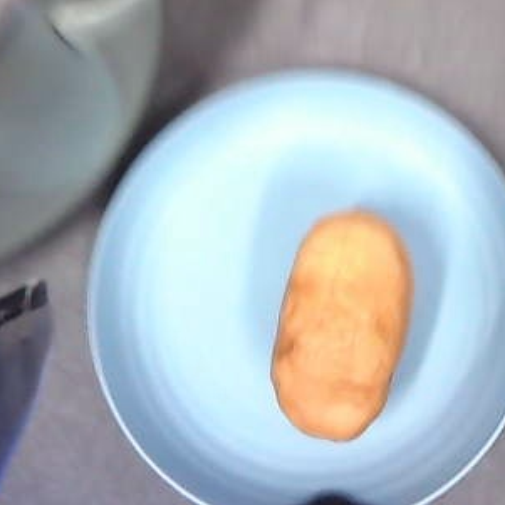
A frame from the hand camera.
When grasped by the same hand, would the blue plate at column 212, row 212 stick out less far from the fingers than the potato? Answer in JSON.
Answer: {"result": "no"}
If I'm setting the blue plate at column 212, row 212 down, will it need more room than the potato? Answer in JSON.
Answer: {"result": "yes"}
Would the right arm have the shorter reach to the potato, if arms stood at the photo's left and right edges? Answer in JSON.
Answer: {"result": "yes"}
